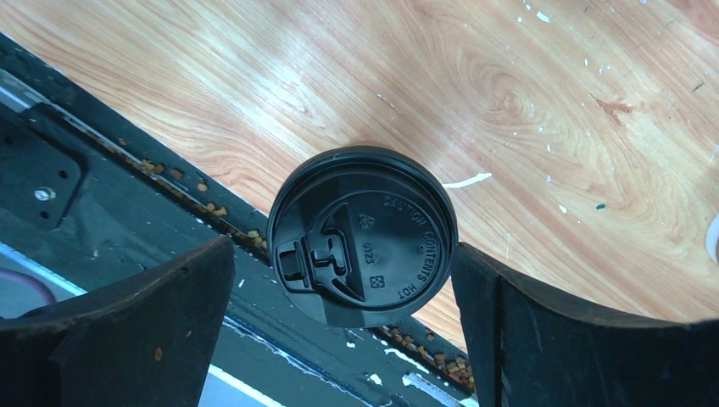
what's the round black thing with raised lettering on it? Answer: it's a plastic lid for a hot drink cup.
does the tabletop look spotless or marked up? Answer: it's marked up, with small chips and pale scuffs on the wood grain.
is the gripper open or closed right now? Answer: it's open, with its two fingers spread well apart.
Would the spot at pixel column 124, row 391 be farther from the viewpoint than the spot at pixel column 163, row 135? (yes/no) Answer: no
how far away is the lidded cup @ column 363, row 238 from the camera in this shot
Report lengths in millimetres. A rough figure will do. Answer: 159 mm or so.
